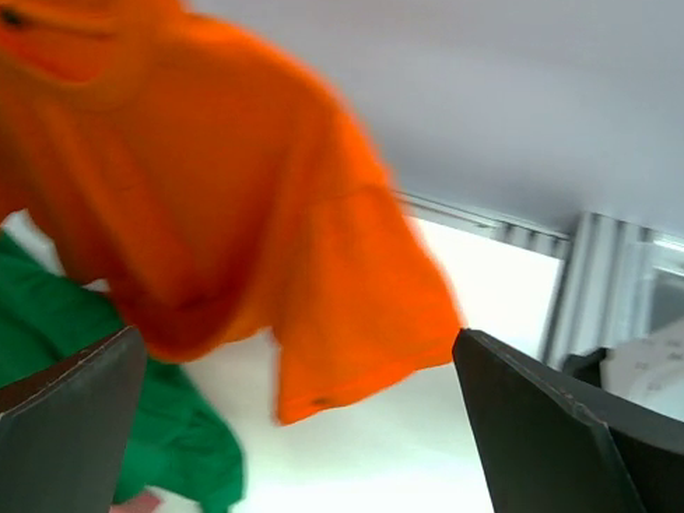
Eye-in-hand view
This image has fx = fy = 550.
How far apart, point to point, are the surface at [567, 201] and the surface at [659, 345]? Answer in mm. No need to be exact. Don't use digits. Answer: three hundred fifty-two millimetres
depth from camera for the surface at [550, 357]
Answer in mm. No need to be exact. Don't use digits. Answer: five hundred ninety-two millimetres
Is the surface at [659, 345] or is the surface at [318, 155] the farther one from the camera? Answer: the surface at [659, 345]
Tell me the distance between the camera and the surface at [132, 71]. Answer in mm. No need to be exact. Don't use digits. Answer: two hundred twenty-nine millimetres
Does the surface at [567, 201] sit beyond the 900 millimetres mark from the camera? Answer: no
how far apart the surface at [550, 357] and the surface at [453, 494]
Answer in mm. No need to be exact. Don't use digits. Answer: one hundred eighty-three millimetres
